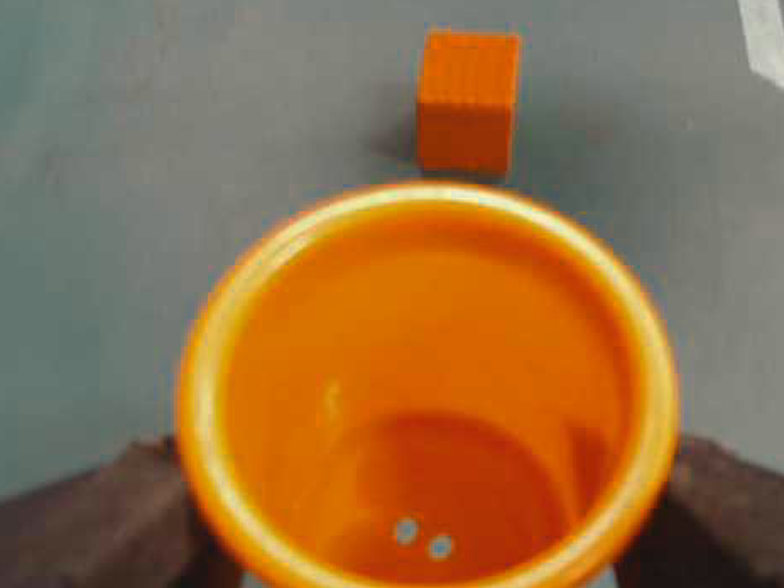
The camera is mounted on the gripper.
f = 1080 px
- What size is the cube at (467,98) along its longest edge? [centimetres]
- 3.4 centimetres
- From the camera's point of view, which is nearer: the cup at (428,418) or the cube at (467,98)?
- The cup
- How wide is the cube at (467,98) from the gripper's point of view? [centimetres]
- 2.4 centimetres
